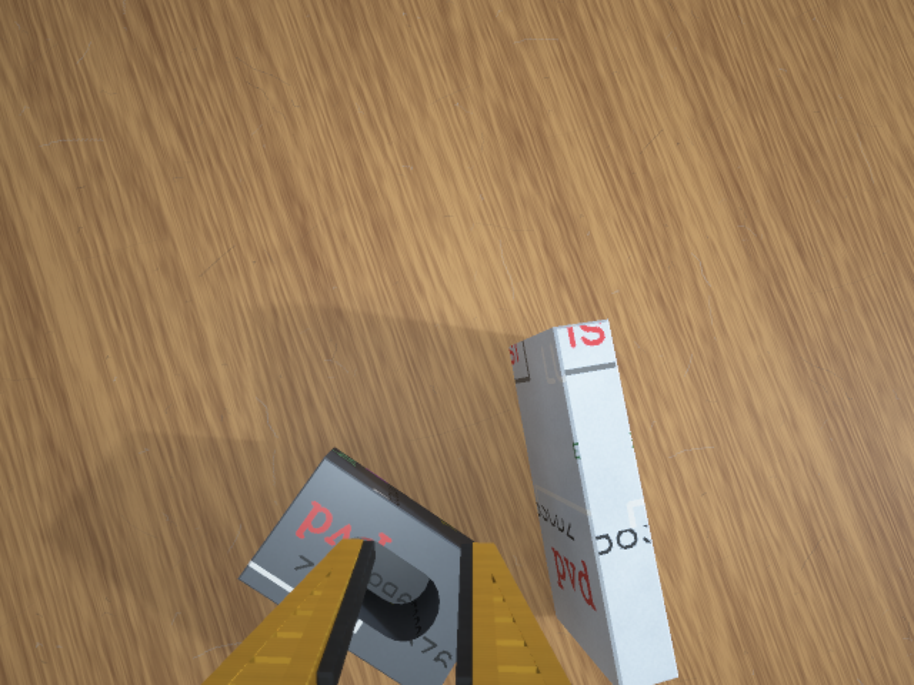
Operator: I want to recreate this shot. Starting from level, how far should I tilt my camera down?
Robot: 78°
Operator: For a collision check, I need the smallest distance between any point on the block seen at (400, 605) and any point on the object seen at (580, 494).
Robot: 0.9 inches
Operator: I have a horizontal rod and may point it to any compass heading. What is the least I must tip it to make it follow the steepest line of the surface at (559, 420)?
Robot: 90°
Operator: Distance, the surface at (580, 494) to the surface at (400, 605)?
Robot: 2.9 inches
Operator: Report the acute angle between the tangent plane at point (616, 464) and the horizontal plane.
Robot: 0°
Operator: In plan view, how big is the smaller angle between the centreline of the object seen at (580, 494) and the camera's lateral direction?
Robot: 81°
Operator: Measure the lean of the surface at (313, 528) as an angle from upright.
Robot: 90°
